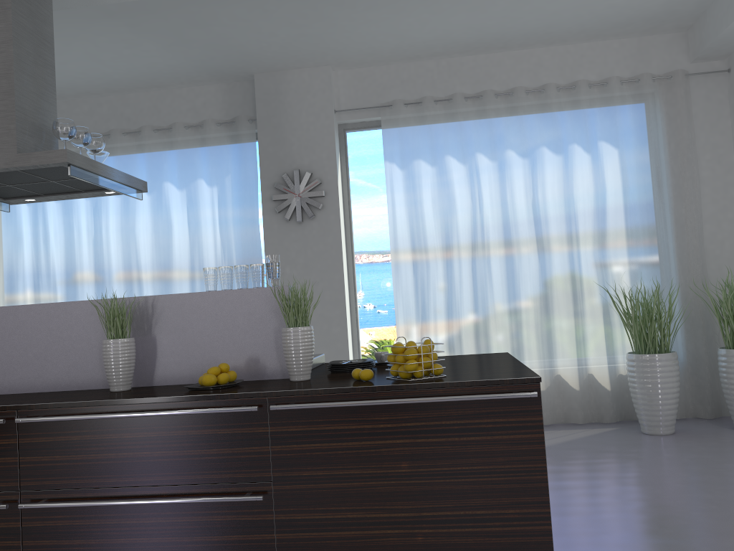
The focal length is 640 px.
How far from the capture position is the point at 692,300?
5652 millimetres

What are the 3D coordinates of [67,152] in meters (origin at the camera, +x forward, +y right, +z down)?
(3.32, -1.57, -0.64)

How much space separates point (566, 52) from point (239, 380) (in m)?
4.67

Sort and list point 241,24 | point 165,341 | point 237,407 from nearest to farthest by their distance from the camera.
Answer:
point 237,407
point 165,341
point 241,24

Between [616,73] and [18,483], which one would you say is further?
[616,73]

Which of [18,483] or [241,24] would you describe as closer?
[18,483]

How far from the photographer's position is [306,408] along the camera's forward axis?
252 centimetres

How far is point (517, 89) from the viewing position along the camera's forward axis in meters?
5.88

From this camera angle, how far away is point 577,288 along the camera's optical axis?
19.0 ft

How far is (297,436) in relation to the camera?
2564mm

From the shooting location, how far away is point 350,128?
627cm

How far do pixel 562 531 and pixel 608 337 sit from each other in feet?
9.47

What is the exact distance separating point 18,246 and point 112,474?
470 cm

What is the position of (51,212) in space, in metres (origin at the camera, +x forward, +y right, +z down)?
(6.42, -3.18, -0.64)

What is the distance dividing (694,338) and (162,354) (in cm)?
465

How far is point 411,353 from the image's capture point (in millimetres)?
2650

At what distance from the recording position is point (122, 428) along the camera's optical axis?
2653 millimetres

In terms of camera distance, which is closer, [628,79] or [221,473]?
[221,473]

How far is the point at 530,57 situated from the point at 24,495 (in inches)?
211

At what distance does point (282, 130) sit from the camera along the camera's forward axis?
6.09 m

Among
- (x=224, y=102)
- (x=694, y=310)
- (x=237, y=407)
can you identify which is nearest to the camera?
(x=237, y=407)

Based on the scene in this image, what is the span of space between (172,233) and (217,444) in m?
4.08

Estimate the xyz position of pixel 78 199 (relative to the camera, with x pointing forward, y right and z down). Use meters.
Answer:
(6.42, -2.91, -0.76)
